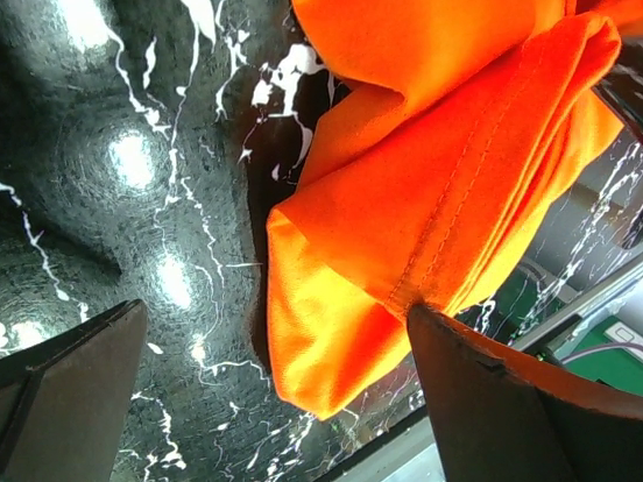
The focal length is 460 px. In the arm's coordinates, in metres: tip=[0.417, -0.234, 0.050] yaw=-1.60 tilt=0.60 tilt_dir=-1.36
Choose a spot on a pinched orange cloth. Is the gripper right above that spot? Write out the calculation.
Pinched orange cloth: at (470, 121)
Spot straight below the gripper: (227, 252)
Offset right in the picture ≈ 0.065 m
Offset up in the picture ≈ 0.053 m
Picture right, in the arm's axes = (cos(yaw), sin(yaw)) = (cos(-1.60), sin(-1.60)) = (-0.029, -1.000)
Picture up, in the arm's axes = (-sin(yaw), cos(yaw)) = (1.000, -0.029)
Move = offset right × picture right + offset up × picture up = 0.065 × (-0.029, -1.000) + 0.053 × (1.000, -0.029) = (0.051, -0.067) m
New position = tip + move = (0.417, -0.234) + (0.051, -0.067) = (0.468, -0.301) m
Distance to move = √(0.051² + (-0.067)²) = 0.084 m
Lined up (within 0.02 m)? 0.084 ≥ 0.02, so no
